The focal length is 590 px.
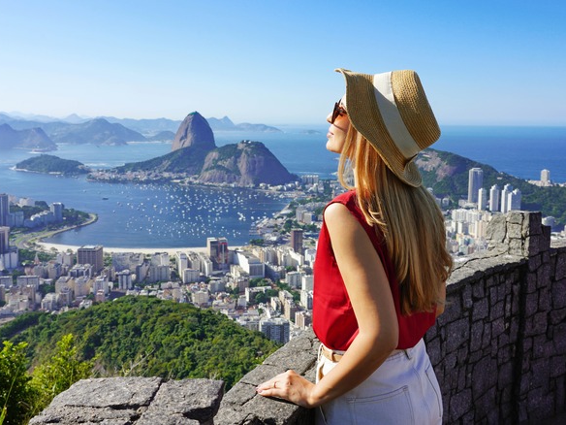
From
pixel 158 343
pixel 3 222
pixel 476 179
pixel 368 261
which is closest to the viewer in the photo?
pixel 368 261

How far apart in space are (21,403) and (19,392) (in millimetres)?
47

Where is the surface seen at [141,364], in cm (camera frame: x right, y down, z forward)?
(-73, 78, 304)

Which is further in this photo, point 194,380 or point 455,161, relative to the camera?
point 455,161

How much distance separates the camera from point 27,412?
2357 mm

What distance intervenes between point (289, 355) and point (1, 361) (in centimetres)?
125

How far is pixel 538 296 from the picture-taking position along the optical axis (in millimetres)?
3315

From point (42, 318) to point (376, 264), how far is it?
1255 centimetres

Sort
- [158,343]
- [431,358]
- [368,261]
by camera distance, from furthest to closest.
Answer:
[158,343], [431,358], [368,261]

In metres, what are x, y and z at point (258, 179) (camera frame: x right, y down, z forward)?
(-2.81, -3.70, 66.89)

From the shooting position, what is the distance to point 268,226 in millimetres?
41756

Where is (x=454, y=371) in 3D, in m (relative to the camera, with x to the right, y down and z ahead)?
(0.82, 0.76, 2.82)

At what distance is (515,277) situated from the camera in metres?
3.21

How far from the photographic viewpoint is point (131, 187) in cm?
6846

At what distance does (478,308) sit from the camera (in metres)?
2.95

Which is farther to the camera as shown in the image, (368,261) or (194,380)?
(194,380)

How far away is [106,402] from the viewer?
1329 millimetres

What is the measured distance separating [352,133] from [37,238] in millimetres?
41417

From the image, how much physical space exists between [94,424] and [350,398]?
21.5 inches

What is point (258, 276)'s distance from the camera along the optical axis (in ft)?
82.8

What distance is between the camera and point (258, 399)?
1537mm

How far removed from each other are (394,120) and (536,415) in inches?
112
